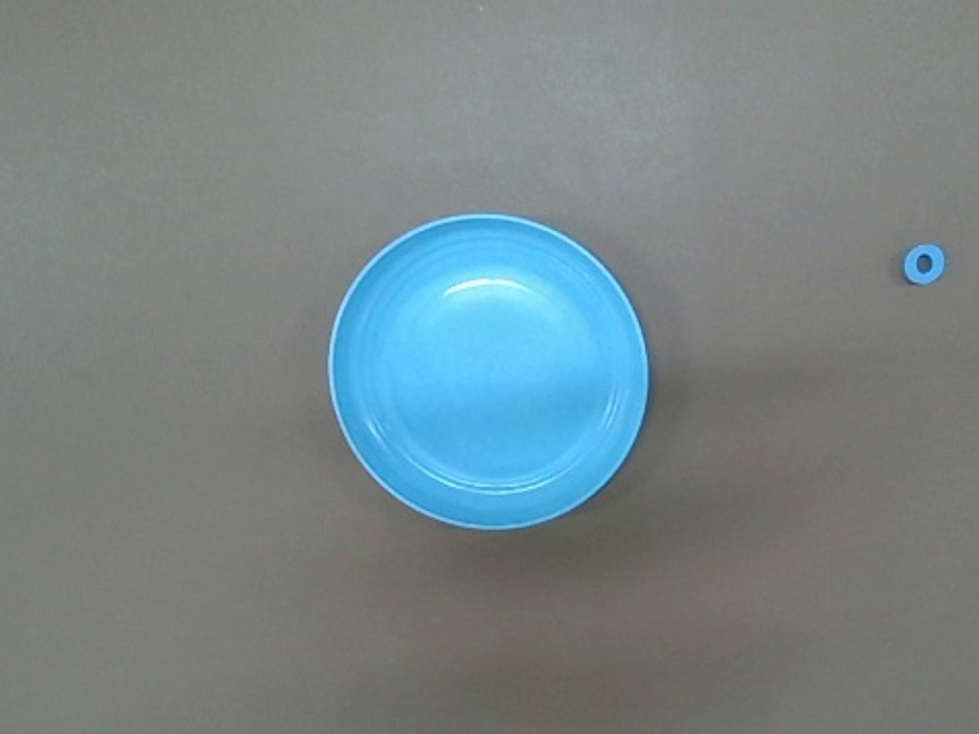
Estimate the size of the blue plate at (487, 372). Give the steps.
Physical span ≈ 19.7 cm
Opposite edges: (375, 258), (602, 485)
Apparent span = sqrt((602 - 375)^2 + (485 - 258)^2) = 321 px
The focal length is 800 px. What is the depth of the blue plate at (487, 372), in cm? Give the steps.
Distance = focal length * physical span / apparent span = 800 * 19.7 / 321 = 49.1 cm
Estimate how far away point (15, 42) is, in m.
0.464
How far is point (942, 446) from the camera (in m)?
0.533
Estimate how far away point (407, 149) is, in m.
0.482
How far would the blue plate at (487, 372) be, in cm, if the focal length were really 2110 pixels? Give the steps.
Distance = focal length * physical span / apparent span = 2110 * 19.7 / 321 = 129.5 cm
